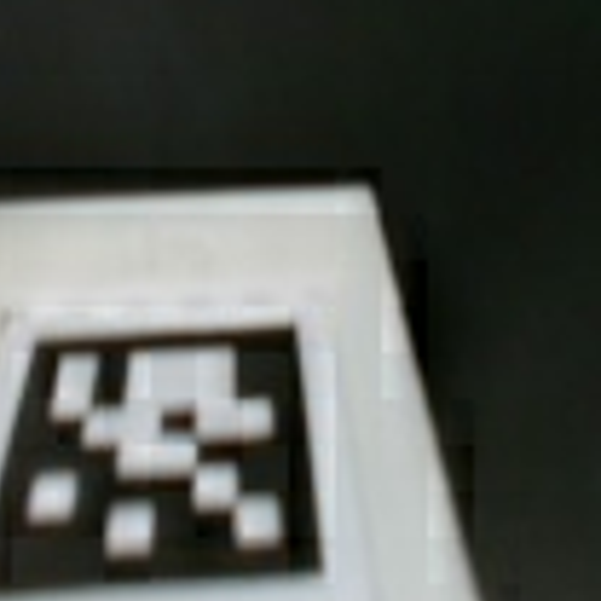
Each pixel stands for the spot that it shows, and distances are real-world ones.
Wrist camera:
The spot at pixel (x=193, y=95) lies at a distance from the spot at pixel (x=26, y=135) of about 1.8 centimetres.
The camera is separated from the spot at pixel (x=482, y=349) by 10.1 centimetres.
The distance between the lens and the spot at pixel (x=26, y=135) is 9.4 centimetres.
The spot at pixel (x=153, y=66) sits 9.4 centimetres from the camera.
Seen from the camera, the spot at pixel (x=326, y=8) lies at a depth of 9.4 centimetres.
